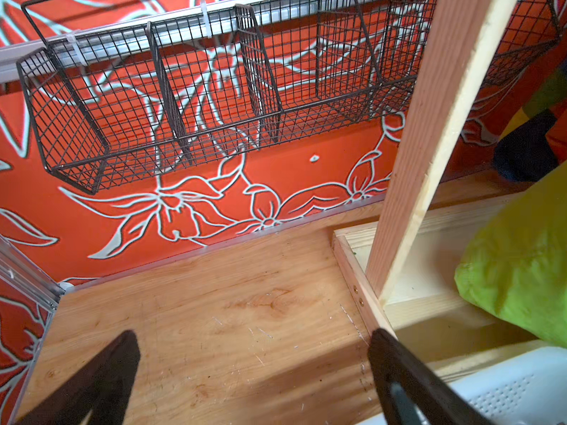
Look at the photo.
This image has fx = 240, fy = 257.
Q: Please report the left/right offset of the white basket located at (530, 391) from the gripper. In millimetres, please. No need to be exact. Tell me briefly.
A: From here, 303 mm right.
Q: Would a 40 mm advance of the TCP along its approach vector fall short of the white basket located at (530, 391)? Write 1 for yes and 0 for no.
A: 1
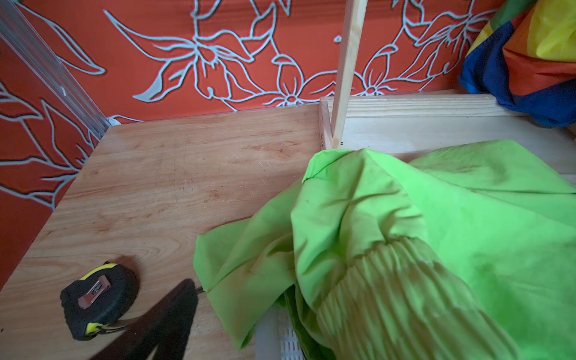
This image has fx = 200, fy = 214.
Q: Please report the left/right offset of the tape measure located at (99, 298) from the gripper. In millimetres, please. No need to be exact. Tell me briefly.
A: From here, 235 mm left.
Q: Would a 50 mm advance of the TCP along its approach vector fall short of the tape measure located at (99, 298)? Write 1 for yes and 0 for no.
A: 1
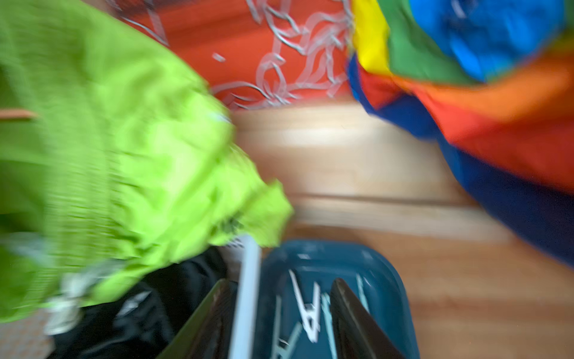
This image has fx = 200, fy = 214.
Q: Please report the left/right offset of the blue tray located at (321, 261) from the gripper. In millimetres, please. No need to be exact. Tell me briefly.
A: From here, 57 mm right.
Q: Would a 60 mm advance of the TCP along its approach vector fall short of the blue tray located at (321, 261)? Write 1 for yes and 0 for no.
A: 1
